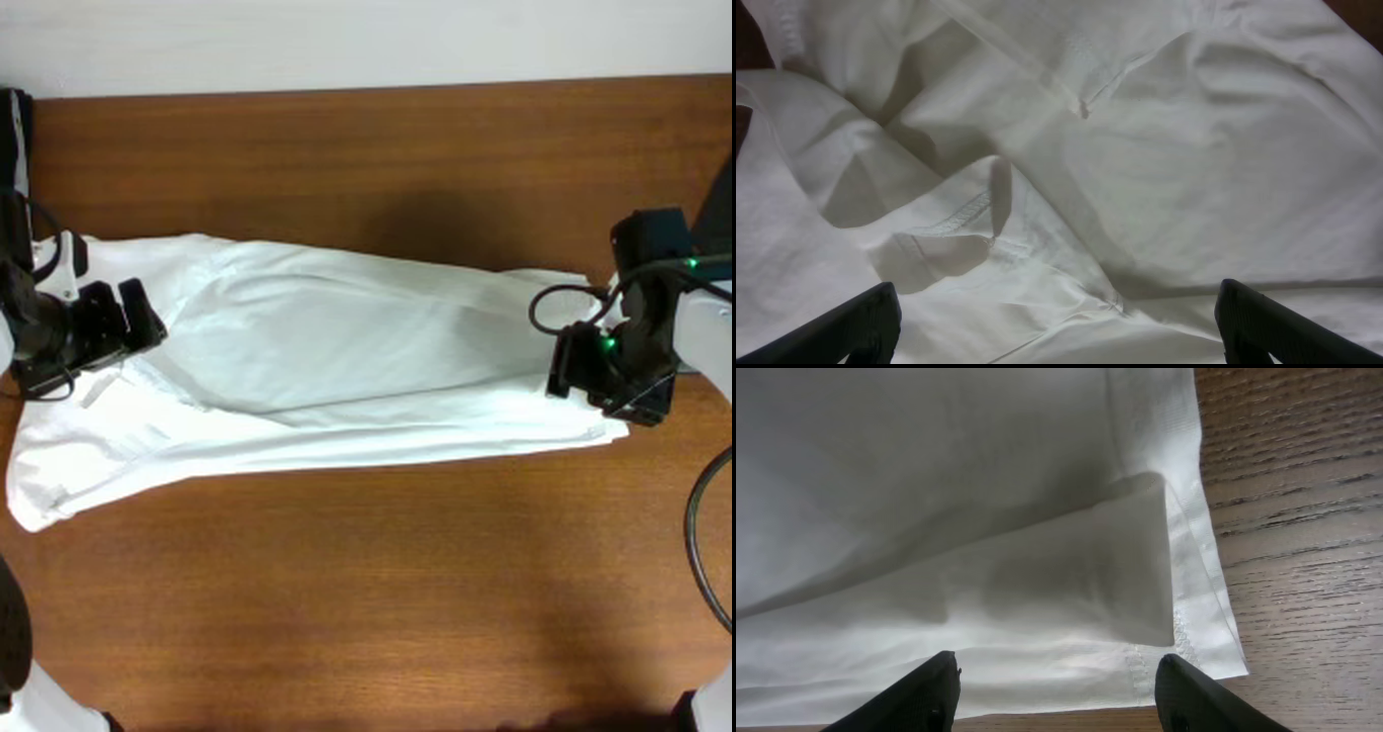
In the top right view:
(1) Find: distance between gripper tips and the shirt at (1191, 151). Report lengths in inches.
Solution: 5.8 inches
